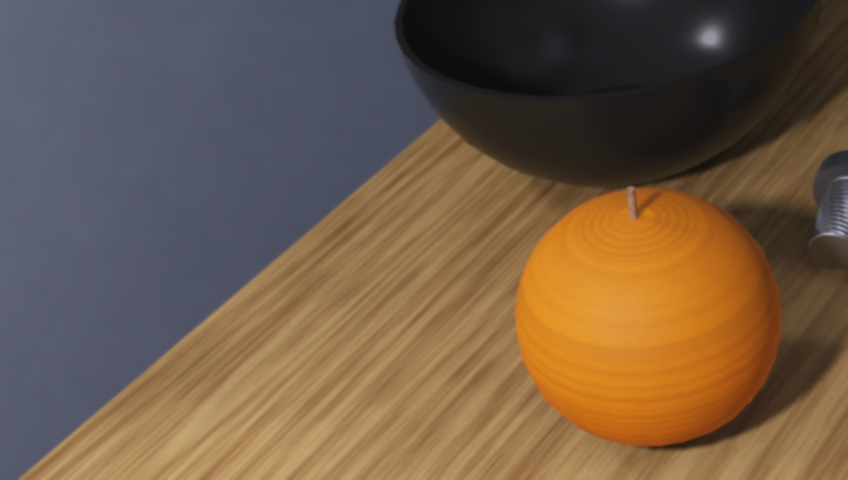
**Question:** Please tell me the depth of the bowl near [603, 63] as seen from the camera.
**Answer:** 636 mm

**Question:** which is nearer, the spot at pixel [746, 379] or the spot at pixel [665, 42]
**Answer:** The spot at pixel [746, 379]

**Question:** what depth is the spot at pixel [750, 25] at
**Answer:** 604 mm

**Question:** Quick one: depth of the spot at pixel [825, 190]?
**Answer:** 524 mm

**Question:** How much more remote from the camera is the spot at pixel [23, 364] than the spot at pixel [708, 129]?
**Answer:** 413 mm

